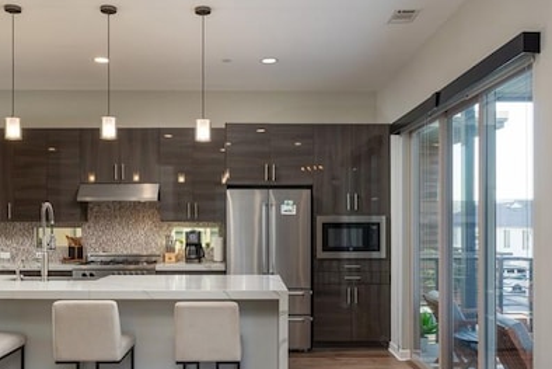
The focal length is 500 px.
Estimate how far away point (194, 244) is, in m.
5.88
